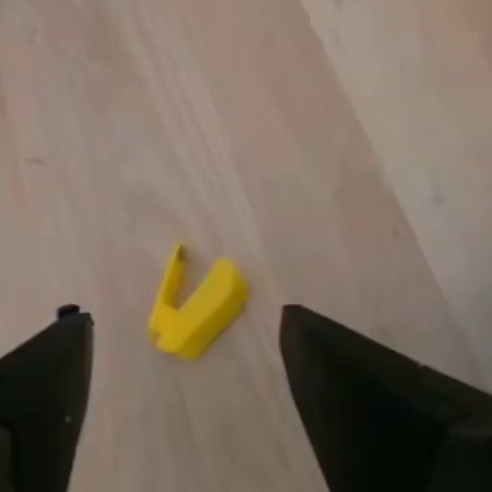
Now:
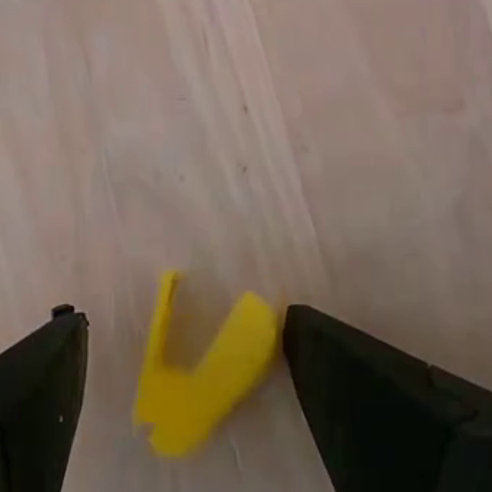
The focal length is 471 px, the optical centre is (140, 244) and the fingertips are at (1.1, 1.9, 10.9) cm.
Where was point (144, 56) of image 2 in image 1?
[145, 125]
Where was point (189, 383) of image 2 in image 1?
[183, 313]
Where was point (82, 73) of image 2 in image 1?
[106, 137]
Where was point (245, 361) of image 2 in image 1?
[216, 298]
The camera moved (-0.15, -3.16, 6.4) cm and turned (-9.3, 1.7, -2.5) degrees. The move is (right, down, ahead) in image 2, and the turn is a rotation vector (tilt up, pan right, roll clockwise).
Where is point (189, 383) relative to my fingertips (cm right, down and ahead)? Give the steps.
Same point in image 1: (183, 313)
Lens distortion: small
Corrected for the turn = (183, 313) rotated by (9.3, -1.7, 2.5) degrees = (167, 237)
Shift in y = 237 - 383 = -146 px
Pixels from centre = 237 - 244 = -7 px
Depth = (focal length × move down - pixels from centre × move ahead) / shift = (471 × (-3.16) - (-7) × 6.4) / (-146) = (-1488.36 - (-44.8)) / (-146) = -1443.56 / (-146) = 9.9 cm
Right of the camera = (x - centre x) × depth / focal length = (189 - 140) × 9.9 / 471 = 1.0 cm
Down from the camera = (y - centre y) × depth / focal length = (383 - 244) × 9.9 / 471 = 2.9 cm
From the fingertips = (right, down, depth) - fingertips = (1.0, 2.9, 9.9) - (1.1, 1.9, 10.9) = (-0.1, 1.0, -1.0) cm
Would closing now pinch that exact spot? yes
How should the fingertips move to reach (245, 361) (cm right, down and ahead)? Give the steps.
Same point in image 1: (216, 298)
Lens distortion: small
Corrected for the turn = (216, 298) rotated by (9.3, -1.7, 2.5) degrees = (201, 224)
Shift in y = 224 - 361 = -137 px
Pixels from centre = 224 - 244 = -20 px
Depth = (focal length × move down - pixels from centre × move ahead) / shift = (471 × (-3.16) - (-20) × 6.4) / (-137) = (-1488.36 - (-128)) / (-137) = -1360.36 / (-137) = 9.9 cm
Right of the camera = (x - centre x) × depth / focal length = (245 - 140) × 9.9 / 471 = 2.2 cm
Down from the camera = (y - centre y) × depth / focal length = (361 - 244) × 9.9 / 471 = 2.5 cm
From the fingertips = (right, down, depth) - fingertips = (2.2, 2.5, 9.9) - (1.1, 1.9, 10.9) = (1.1, 0.6, -1.0) cm
Would closing now pinch that exact spot? yes
